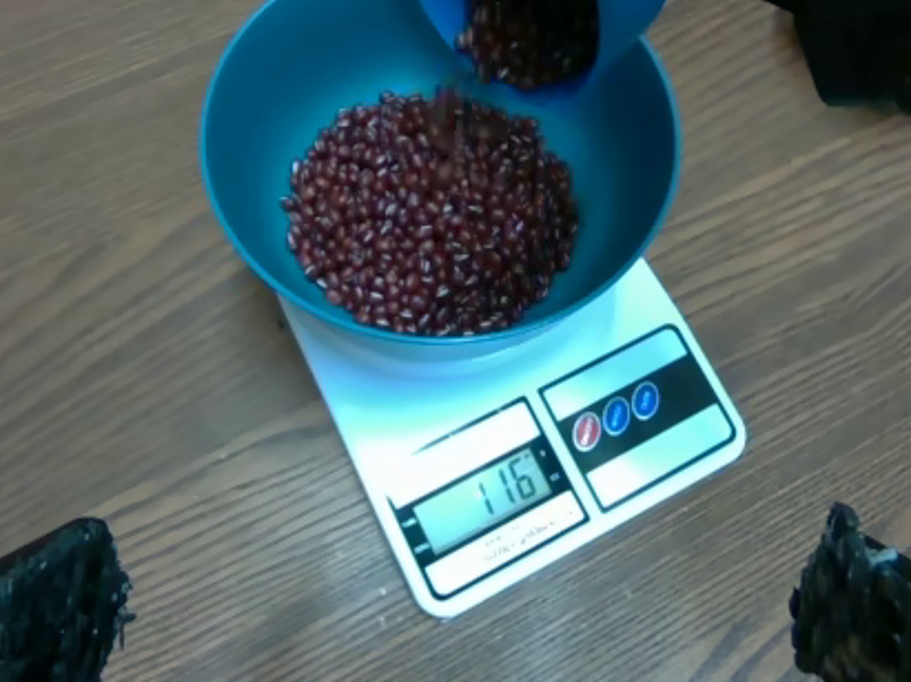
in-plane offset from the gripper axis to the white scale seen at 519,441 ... 1.9 cm right, 10.4 cm down
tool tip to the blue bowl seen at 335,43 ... 25.2 cm
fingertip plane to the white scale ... 16.6 cm
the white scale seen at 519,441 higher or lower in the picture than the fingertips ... higher
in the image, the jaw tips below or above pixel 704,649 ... above
